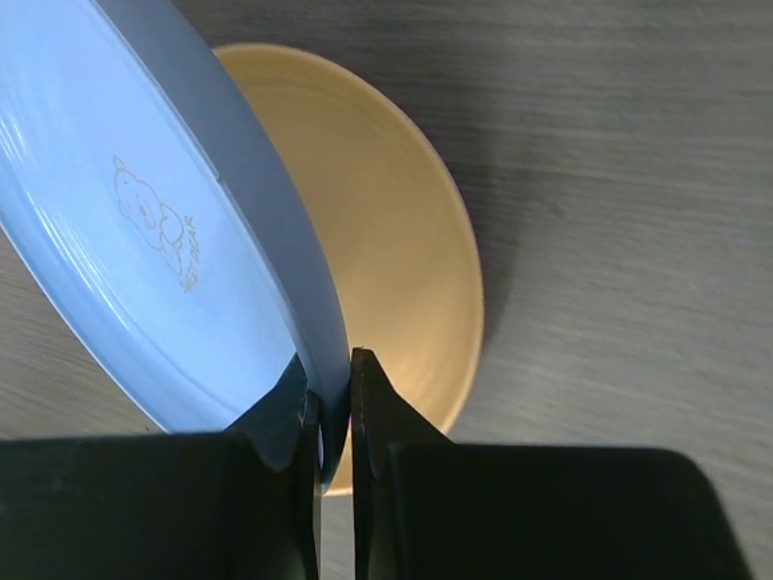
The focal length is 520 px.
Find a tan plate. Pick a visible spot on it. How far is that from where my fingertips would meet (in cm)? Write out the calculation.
Where the fingertips would meet: at (339, 355), depth ≈ 14.9 cm
Tan plate: at (378, 192), depth ≈ 22.3 cm
Ahead = object depth − fingertip depth = 22.3 − 14.9 = 7.4 cm
Right of the fingertips ≈ 1.5 cm
Down from the fingertips ≈ -6.1 cm
Distance = √(ahead² + right² + down²) = √(7.4² + 1.5² + (-6.1)²) = 9.7 cm
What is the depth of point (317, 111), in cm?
21.8
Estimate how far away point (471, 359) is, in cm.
19.5
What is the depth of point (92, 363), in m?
0.341
